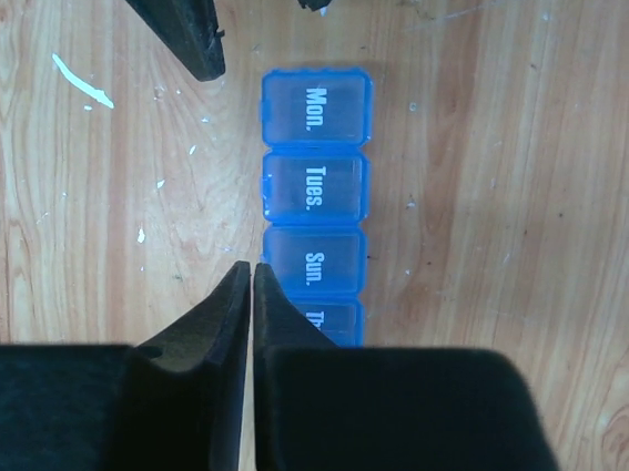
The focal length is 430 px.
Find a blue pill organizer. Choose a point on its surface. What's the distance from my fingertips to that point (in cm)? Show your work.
Where the fingertips would meet: at (251, 274), depth ≈ 14.9 cm
Blue pill organizer: at (316, 112), depth ≈ 15.3 cm
Ahead = object depth − fingertip depth = 15.3 − 14.9 = 0.4 cm
Right of the fingertips ≈ 2.3 cm
Down from the fingertips ≈ -5.7 cm
Straight-line distance = √(ahead² + right² + down²) = √(0.4² + 2.3² + (-5.7)²) = 6.2 cm
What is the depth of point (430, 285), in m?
0.185
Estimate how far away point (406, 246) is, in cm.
18.3
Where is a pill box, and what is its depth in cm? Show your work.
Pixel: (312, 186)
Opposite edges: (262, 186), (368, 186)
Apparent size = 368 − 262 = 106 px
True size ≈ 3.9 cm
Depth = focal length × true size / apparent size = 430 × 3.9 / 106 = 15.8 cm
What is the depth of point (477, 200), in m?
0.175
